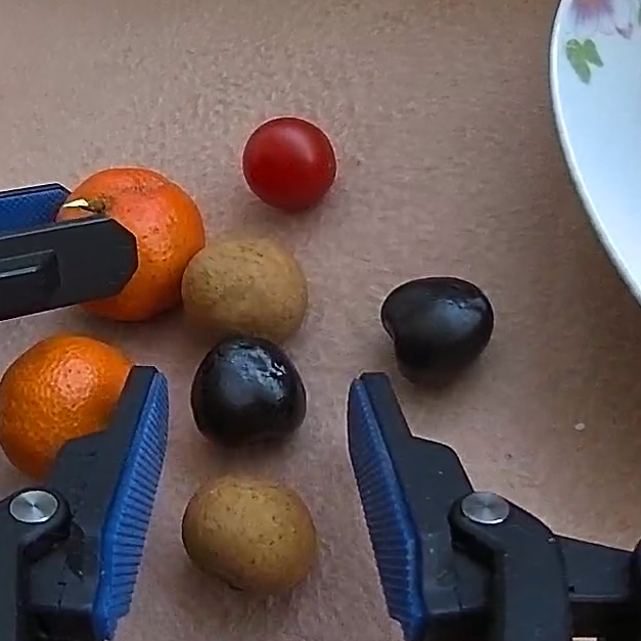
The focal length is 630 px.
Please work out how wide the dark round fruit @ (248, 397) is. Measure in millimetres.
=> 24
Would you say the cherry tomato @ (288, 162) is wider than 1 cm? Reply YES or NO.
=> YES
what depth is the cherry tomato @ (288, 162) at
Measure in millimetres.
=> 160
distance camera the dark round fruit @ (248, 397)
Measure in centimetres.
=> 12.7
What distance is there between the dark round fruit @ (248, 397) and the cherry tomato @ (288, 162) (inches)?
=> 2.4
